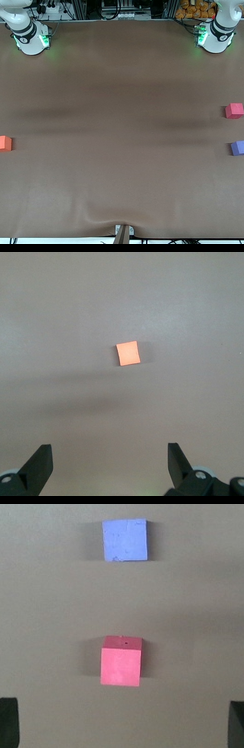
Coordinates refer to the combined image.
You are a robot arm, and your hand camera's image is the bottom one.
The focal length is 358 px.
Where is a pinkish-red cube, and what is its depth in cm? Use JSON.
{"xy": [121, 661], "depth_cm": 54.1}
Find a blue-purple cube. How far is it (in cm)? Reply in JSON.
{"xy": [124, 540], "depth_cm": 50.9}
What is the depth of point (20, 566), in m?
0.57
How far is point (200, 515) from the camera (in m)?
0.56
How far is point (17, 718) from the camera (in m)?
0.15
